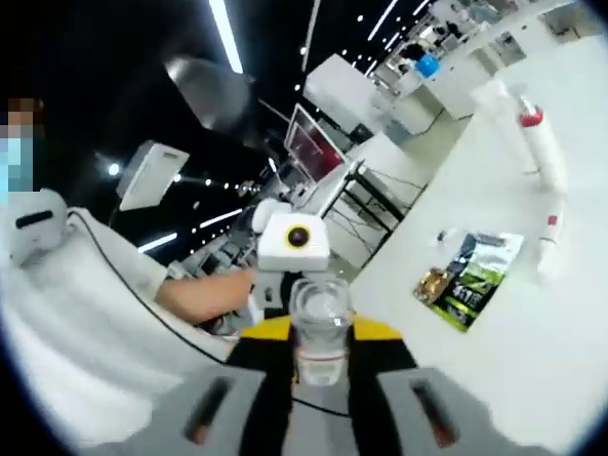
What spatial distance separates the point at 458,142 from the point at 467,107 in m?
2.45

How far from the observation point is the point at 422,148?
106.75 inches

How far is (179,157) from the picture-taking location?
2.51 m

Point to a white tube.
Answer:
(538,147)

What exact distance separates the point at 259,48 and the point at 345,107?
2.25 m

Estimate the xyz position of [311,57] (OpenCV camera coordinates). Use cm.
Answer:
(7.2, -362.1, 351.5)

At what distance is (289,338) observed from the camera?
9.0 centimetres

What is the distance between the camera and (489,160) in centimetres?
32.5

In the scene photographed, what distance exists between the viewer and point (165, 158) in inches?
88.56

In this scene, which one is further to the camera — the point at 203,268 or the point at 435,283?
the point at 203,268

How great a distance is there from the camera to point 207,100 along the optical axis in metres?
0.60

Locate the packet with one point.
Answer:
(469, 275)

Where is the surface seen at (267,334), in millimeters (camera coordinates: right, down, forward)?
(-18, 49, 90)

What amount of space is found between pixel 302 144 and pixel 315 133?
134 mm

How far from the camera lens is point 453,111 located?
6.819 ft

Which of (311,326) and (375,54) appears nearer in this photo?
(311,326)

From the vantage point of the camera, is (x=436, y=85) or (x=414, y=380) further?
(x=436, y=85)

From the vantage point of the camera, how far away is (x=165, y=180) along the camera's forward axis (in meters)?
2.62

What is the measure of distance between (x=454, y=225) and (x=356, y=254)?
169.2cm
